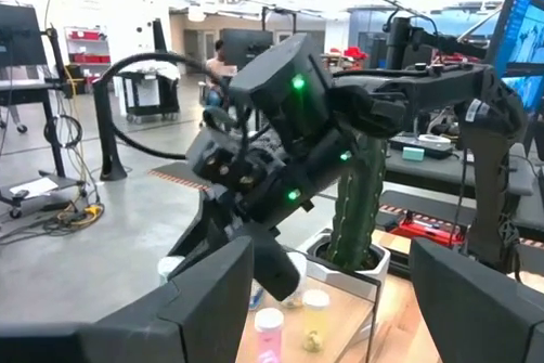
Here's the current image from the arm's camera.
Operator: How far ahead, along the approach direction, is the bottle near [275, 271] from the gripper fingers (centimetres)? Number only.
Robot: 13.0
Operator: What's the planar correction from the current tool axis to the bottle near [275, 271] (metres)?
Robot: left 0.030 and down 0.091
